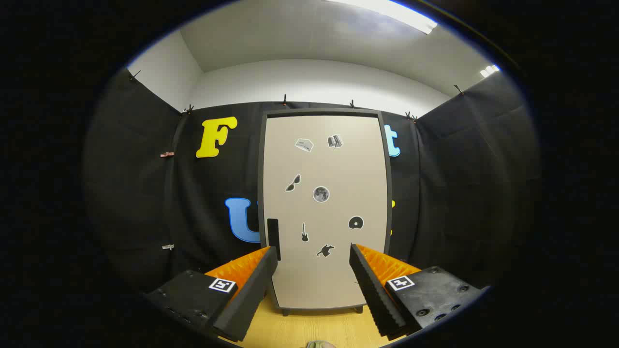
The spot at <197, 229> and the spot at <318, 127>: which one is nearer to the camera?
The spot at <318, 127>.
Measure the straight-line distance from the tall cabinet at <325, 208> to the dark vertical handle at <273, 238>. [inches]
Roughly 6.7 inches.
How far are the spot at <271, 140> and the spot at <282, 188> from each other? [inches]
Roughly 6.4 inches.
